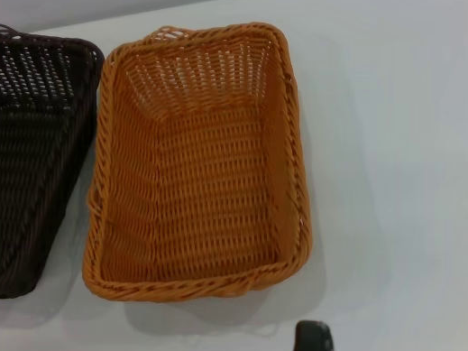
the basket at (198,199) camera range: 580 mm.
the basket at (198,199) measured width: 199 mm.
